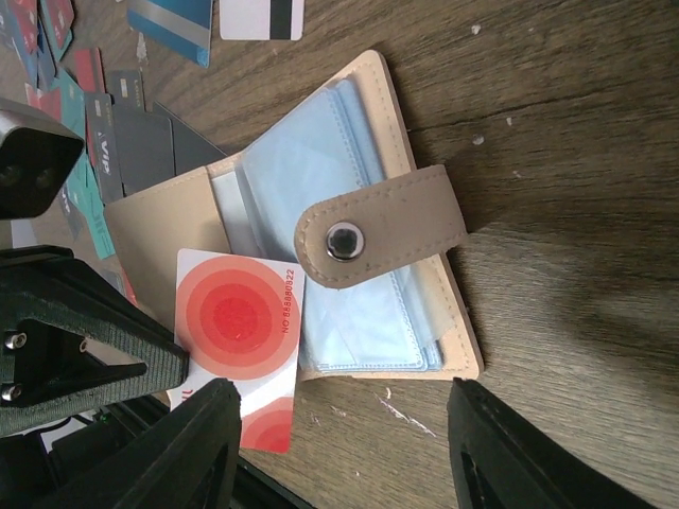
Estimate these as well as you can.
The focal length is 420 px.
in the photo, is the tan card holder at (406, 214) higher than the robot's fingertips Yes
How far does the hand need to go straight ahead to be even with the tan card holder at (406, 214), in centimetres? 2.8 centimeters
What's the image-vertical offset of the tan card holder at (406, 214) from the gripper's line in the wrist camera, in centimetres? Up 3.6 centimeters
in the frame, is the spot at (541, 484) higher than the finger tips No
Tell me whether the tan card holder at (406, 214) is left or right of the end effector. Right
